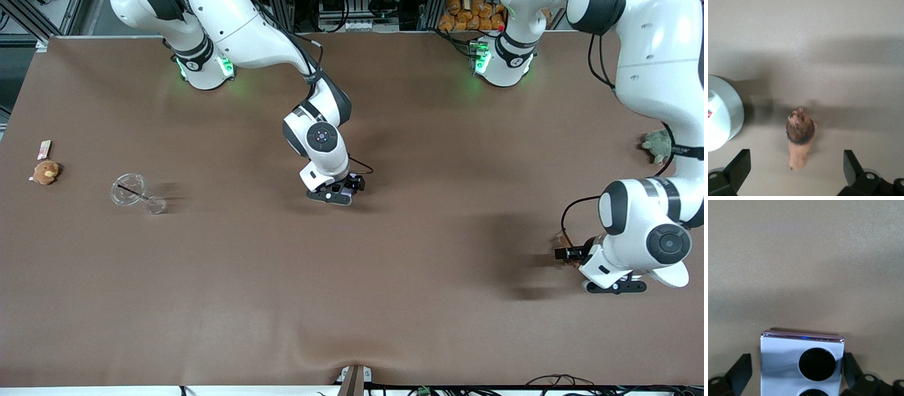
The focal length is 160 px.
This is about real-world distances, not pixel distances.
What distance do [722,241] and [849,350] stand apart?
154 millimetres

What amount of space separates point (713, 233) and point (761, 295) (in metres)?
0.07

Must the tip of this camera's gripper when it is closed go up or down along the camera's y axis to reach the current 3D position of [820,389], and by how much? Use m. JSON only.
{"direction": "down", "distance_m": 0.019}

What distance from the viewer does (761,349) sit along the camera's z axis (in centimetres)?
13.6

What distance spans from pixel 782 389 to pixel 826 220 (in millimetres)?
151

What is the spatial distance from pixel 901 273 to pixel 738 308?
5.94 inches

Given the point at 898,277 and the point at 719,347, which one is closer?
the point at 898,277

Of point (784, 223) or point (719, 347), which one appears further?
point (719, 347)

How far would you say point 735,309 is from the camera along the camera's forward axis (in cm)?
15.1

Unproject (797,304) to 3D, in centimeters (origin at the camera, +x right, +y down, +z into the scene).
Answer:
(-0.8, 0.6, 14.6)

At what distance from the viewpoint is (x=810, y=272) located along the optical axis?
0.14 meters

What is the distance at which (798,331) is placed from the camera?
0.15 meters

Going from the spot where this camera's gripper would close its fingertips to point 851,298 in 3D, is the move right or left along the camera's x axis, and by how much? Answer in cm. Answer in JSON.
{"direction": "right", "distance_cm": 4.9}

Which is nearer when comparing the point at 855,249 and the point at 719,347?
the point at 855,249

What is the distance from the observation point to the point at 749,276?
0.473 feet

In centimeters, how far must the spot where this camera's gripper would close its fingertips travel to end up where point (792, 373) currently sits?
2.8

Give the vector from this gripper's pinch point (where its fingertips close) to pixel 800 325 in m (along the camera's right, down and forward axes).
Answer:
(0.003, -0.034, -0.015)

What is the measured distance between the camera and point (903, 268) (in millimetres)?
134

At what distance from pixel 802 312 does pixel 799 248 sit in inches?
2.26

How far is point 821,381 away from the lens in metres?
0.14

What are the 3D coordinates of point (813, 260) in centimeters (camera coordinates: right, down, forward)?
(0.6, -3.2, 13.9)

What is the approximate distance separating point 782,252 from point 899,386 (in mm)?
130

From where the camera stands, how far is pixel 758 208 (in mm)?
134

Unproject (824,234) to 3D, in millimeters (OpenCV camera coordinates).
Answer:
(16, -54, 134)

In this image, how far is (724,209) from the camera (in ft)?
0.45
